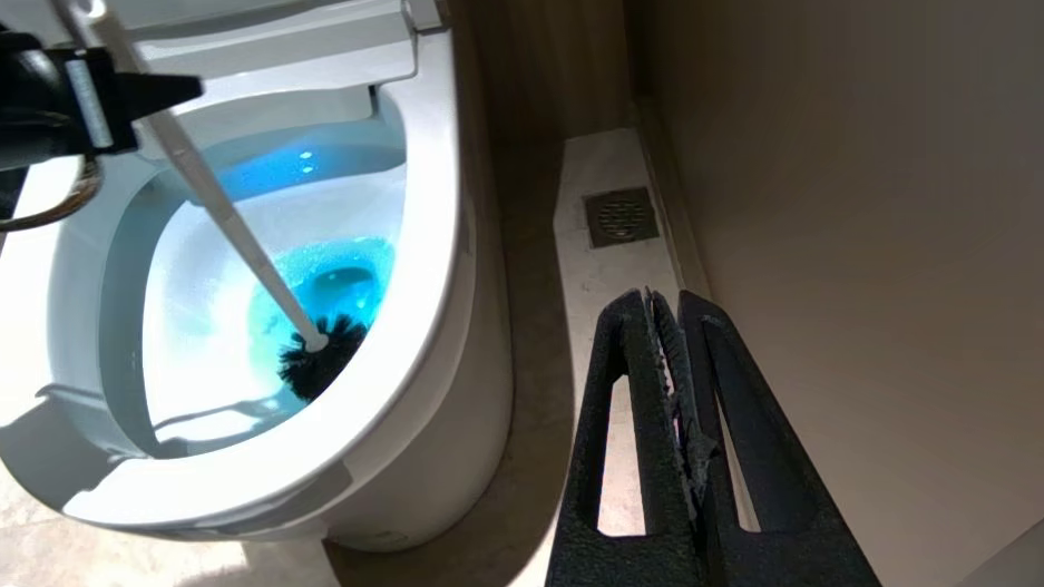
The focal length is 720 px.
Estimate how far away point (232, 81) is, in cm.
64.3
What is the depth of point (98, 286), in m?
0.610
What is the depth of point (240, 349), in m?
0.726
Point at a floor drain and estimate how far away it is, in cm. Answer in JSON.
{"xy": [622, 216], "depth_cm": 108.7}
